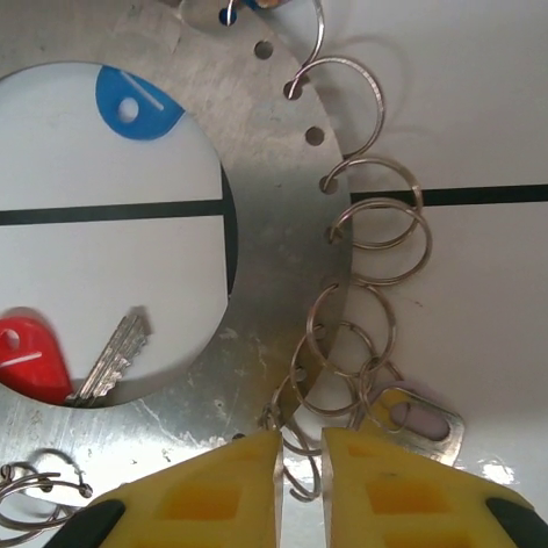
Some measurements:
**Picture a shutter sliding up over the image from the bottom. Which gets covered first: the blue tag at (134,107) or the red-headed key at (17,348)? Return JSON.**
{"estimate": "the red-headed key"}

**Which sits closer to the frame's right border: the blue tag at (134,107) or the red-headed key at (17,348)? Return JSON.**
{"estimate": "the blue tag"}

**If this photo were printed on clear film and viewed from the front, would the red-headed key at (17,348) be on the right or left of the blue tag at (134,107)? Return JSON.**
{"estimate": "left"}

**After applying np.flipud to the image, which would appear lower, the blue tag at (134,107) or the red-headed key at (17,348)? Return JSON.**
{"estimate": "the blue tag"}

